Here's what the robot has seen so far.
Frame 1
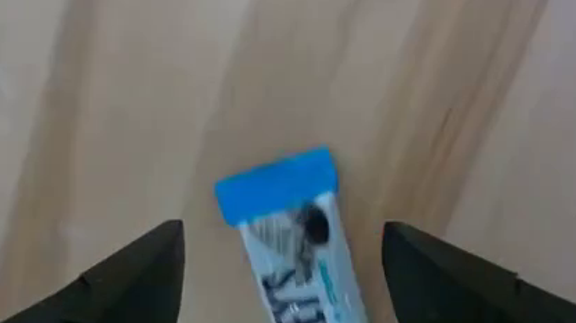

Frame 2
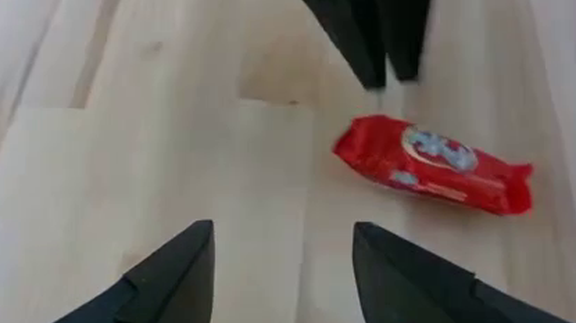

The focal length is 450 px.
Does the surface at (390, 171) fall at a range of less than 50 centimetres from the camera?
Yes.
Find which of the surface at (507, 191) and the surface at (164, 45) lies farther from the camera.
The surface at (164, 45).
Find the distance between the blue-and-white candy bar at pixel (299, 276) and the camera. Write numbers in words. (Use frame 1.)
Thirteen centimetres.
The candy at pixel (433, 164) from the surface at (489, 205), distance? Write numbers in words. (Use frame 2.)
Three centimetres.
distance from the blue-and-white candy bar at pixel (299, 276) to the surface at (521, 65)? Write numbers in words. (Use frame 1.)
Nine centimetres.
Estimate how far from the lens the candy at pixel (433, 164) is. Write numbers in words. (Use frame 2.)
Twenty-one centimetres.
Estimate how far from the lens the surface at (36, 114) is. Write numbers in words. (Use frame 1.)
Twelve centimetres.
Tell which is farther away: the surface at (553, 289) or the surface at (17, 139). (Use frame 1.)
The surface at (553, 289).
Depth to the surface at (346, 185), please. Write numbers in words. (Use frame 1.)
Fourteen centimetres.
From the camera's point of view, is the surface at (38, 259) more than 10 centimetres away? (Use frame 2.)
Yes.
